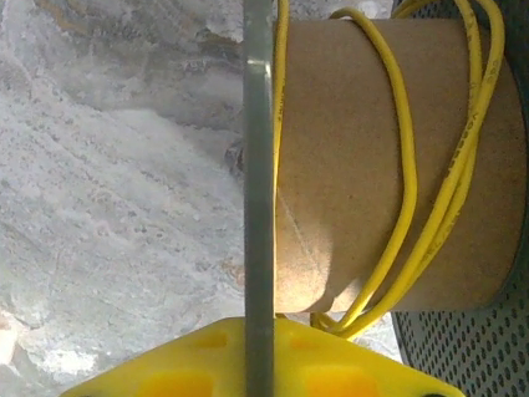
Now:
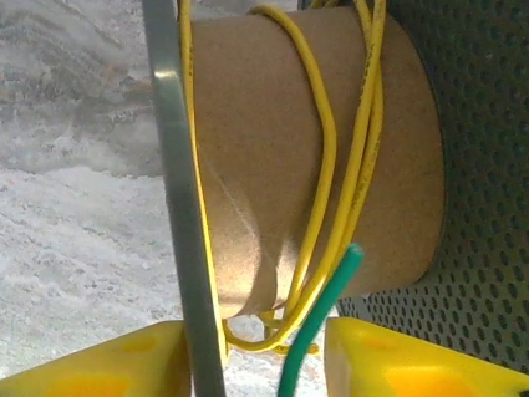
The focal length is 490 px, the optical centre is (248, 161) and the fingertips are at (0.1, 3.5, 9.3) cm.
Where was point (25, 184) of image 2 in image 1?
[90, 120]
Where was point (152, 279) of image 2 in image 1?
[201, 231]
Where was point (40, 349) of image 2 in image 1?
[82, 286]
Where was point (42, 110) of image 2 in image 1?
[118, 49]
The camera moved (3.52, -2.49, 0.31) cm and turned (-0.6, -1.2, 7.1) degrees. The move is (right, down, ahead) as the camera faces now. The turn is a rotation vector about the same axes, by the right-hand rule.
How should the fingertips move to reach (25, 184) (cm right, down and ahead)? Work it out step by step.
In image 1: (90, 120)
Lens distortion: small
Without the rotation = (90, 120) rotated by (0.6, 1.2, -7.1) degrees = (97, 134)
Disparity in x = 97 − 25 = 72 px
Pixels from centre = 97 − 248 = -151 px
Depth = (focal length × move right − pixels from centre × move ahead) / disparity = (490 × 3.52 − (-151) × 0.31) / 72 = (1724.8 − (-46.81)) / 72 = 1771.61 / 72 = 24.6 cm
Right of the camera = (x − centre x) × depth / focal length = (25 − 248) × 24.6 / 490 = -11.2 cm
Down from the camera = (y − centre y) × depth / focal length = (184 − 161) × 24.6 / 490 = 1.2 cm
Offset = (right, down, depth) − fingertips = (-11.2, 1.2, 24.6) − (0.1, 3.5, 9.3) = (-11.3, -2.3, 15.3) cm
Between the fingers? no
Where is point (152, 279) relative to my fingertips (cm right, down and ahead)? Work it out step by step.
In image 1: (201, 231)
Lens distortion: small
Without the rotation = (201, 231) rotated by (0.6, 1.2, -7.1) degrees = (220, 230)
Disparity in x = 220 − 152 = 68 px
Pixels from centre = 220 − 248 = -28 px
Depth = (focal length × move right − pixels from centre × move ahead) / disparity = (490 × 3.52 − (-28) × 0.31) / 68 = (1724.8 − (-8.68)) / 68 = 1733.48 / 68 = 25.5 cm
Right of the camera = (x − centre x) × depth / focal length = (152 − 248) × 25.5 / 490 = -5.0 cm
Down from the camera = (y − centre y) × depth / focal length = (279 − 161) × 25.5 / 490 = 6.1 cm
Offset = (right, down, depth) − fingertips = (-5.0, 6.1, 25.5) − (0.1, 3.5, 9.3) = (-5.1, 2.6, 16.2) cm
Between the fingers? no
